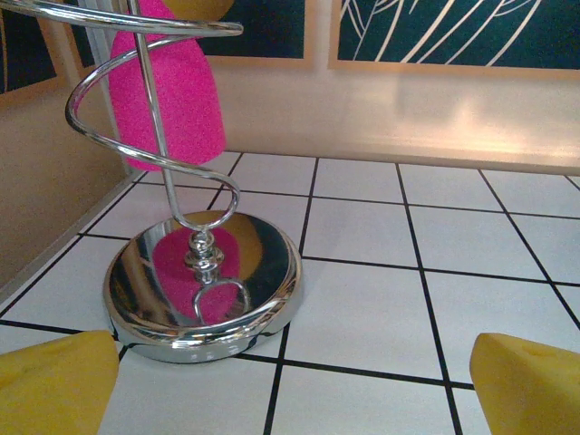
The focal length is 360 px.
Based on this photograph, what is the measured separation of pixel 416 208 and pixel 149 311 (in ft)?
0.89

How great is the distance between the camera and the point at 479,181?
41.6cm

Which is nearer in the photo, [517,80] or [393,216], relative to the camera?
[393,216]

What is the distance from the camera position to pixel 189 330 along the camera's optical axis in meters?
0.22

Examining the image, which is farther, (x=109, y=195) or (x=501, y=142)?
(x=501, y=142)

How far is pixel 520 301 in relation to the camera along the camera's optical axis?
10.36 inches

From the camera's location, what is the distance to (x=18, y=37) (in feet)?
1.10

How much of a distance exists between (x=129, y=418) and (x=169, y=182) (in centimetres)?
13.4

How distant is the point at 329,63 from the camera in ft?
1.43

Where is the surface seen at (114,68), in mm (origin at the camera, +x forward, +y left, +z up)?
(215, 105, 92)

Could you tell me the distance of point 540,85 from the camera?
1.359 ft

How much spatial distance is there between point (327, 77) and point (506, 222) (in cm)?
26.1

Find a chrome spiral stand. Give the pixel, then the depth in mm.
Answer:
(201, 280), 252 mm

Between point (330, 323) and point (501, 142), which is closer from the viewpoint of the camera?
point (330, 323)

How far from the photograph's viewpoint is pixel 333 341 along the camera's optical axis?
0.769ft

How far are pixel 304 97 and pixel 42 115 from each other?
29.3 cm

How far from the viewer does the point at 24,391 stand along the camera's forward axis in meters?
0.06

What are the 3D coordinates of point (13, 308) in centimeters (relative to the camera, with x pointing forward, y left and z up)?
(25.5, 19.8, -6.4)
